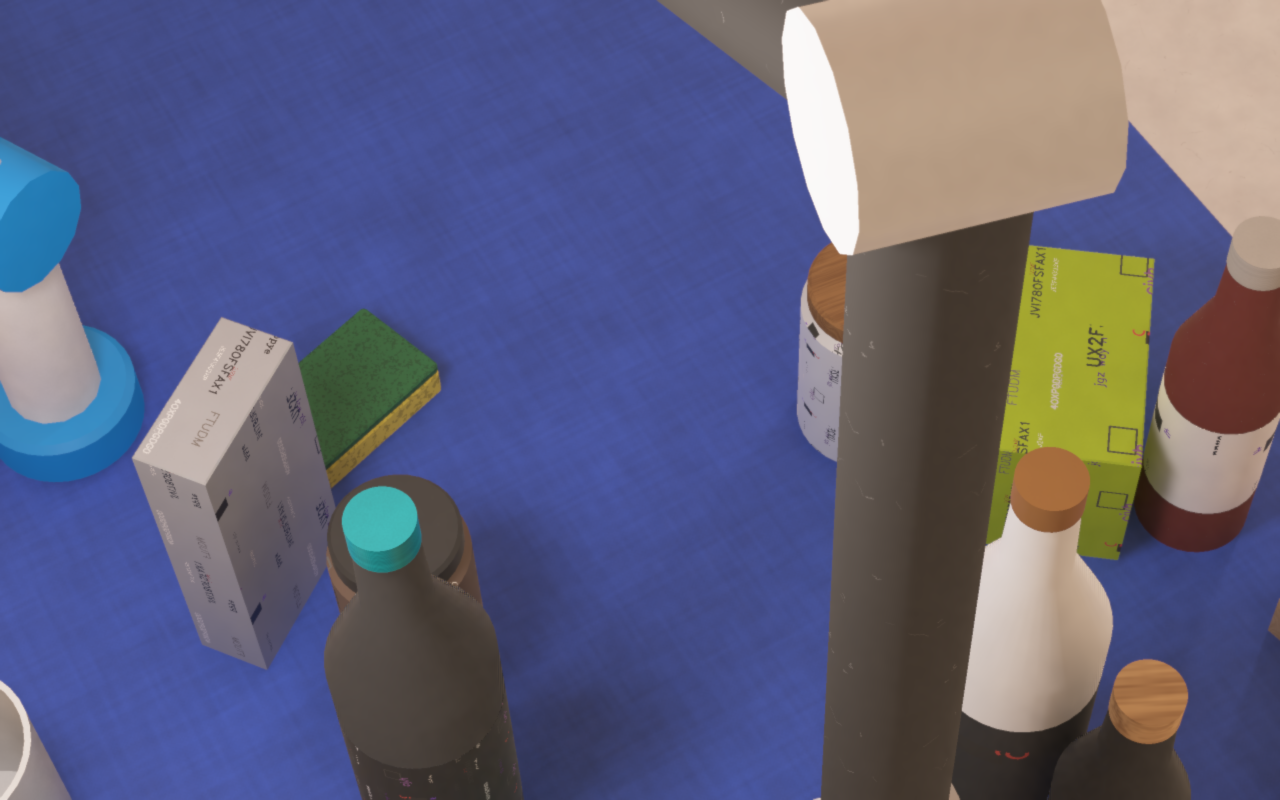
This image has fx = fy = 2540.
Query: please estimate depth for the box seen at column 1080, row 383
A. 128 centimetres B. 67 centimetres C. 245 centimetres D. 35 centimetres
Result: A
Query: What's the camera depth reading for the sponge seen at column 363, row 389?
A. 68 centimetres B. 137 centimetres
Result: B
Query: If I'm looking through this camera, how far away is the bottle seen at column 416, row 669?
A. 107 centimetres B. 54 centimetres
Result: A
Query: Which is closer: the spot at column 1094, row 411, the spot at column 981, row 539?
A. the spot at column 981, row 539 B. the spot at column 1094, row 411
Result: A
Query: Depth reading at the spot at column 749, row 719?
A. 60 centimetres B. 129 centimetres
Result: B
